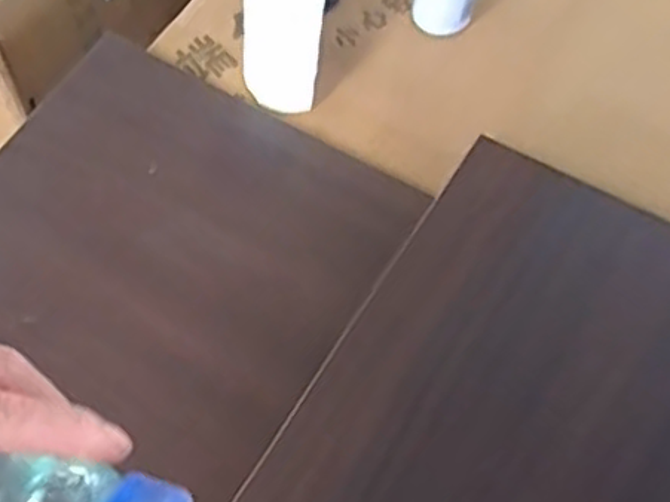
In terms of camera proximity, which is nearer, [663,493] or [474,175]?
[663,493]

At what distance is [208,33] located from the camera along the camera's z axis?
3.329 feet

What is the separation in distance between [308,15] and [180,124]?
0.17 m

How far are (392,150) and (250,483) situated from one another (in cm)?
41.7

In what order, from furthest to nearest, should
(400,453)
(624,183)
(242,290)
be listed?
(624,183) > (242,290) > (400,453)

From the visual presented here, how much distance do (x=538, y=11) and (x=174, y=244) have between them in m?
0.52

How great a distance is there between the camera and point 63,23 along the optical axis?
110.4cm

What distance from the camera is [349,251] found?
0.83 metres

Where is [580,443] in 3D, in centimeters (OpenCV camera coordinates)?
(19.4, 15.6, 71.3)

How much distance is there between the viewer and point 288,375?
0.75 meters

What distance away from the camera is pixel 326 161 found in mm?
901

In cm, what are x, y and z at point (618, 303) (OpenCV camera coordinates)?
(24.1, 4.9, 78.8)

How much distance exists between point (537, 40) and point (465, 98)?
0.12 meters

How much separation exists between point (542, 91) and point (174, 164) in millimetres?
417

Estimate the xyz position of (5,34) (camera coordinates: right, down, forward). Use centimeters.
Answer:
(-40.0, -26.1, 102.7)

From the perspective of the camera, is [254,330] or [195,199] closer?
[254,330]

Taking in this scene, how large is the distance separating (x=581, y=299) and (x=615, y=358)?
0.06 m

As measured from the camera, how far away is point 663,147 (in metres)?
0.99

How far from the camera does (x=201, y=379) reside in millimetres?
744

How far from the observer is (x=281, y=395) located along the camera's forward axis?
0.73 meters

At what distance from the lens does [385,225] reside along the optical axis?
84.9 cm

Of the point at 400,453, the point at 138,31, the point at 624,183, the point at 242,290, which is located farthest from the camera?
the point at 138,31
